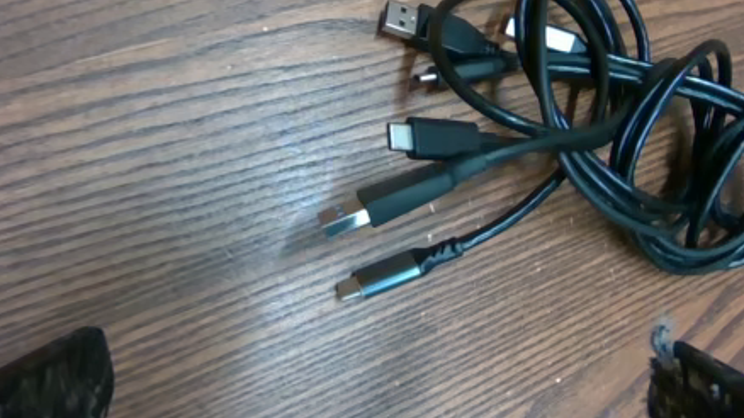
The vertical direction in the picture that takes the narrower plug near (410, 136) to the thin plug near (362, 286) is down.
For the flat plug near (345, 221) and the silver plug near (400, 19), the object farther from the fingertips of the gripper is the silver plug.
